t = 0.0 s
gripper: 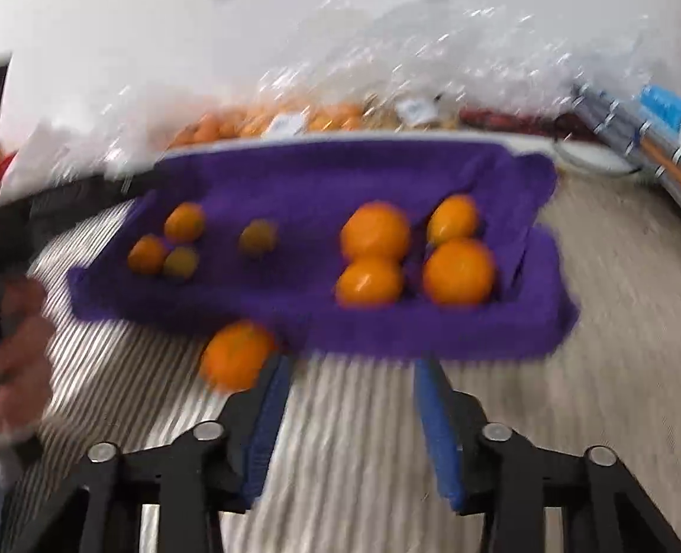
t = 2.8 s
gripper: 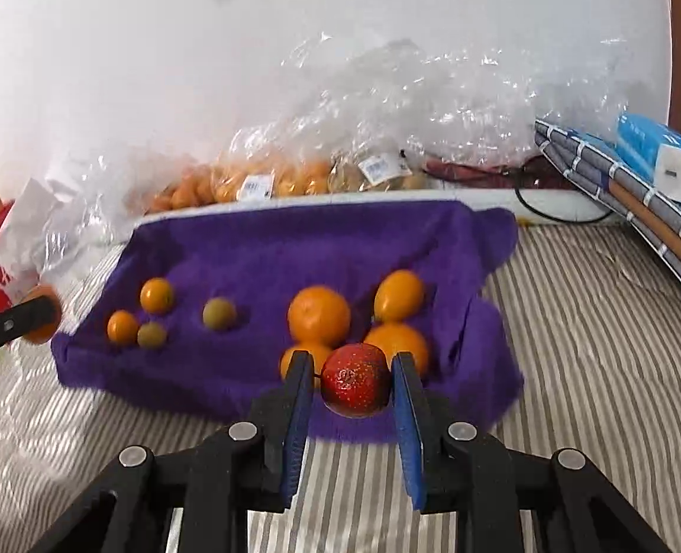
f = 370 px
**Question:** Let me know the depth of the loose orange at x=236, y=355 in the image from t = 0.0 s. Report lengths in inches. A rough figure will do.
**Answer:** 7

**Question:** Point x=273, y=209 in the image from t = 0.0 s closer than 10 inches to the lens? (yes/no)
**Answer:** No

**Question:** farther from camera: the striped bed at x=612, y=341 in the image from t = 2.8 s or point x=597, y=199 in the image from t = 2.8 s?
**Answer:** point x=597, y=199 in the image from t = 2.8 s

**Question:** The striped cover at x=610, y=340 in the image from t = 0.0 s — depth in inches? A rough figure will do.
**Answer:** 7

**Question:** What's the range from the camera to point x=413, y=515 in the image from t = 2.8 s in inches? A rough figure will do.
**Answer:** 6

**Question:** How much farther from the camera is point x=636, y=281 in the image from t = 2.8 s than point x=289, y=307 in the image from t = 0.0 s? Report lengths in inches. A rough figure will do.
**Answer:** 2

